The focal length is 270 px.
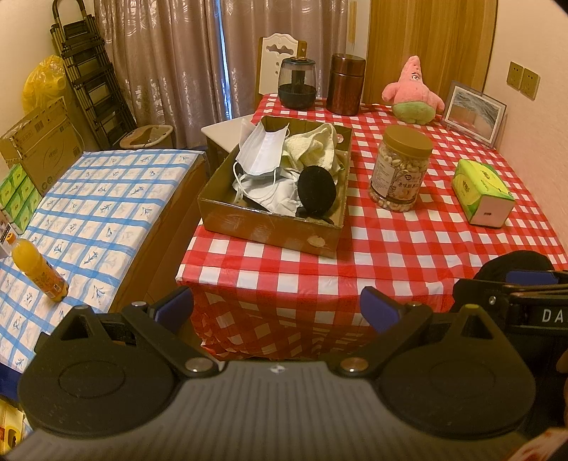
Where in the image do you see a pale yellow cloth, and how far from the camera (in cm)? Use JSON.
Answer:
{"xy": [312, 145], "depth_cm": 44.3}

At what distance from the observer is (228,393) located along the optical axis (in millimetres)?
49

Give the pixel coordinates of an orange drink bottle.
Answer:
(37, 268)

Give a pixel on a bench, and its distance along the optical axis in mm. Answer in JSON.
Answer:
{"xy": [88, 218], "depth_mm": 845}

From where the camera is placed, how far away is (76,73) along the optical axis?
126.7 cm

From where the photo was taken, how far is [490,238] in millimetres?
397

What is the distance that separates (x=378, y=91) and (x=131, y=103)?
197.2 cm

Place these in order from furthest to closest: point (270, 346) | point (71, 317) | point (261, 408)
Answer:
1. point (270, 346)
2. point (71, 317)
3. point (261, 408)

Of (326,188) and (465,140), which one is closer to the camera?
(326,188)

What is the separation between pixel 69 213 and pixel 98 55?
5.055ft

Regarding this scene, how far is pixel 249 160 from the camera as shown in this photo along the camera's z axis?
459 millimetres

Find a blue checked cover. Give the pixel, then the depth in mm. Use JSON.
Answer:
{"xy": [89, 199], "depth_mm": 935}

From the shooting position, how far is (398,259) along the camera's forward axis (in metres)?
0.38

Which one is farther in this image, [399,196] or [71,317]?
[399,196]

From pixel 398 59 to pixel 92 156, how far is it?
156.4 cm

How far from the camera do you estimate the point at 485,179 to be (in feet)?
1.30

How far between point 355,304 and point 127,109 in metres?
2.36

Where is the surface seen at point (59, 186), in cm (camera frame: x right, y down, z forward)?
(-113.6, -19.7, 102.4)

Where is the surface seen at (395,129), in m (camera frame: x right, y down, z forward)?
(0.209, -0.167, 0.415)

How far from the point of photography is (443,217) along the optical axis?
44.4 cm

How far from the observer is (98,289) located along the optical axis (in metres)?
0.63
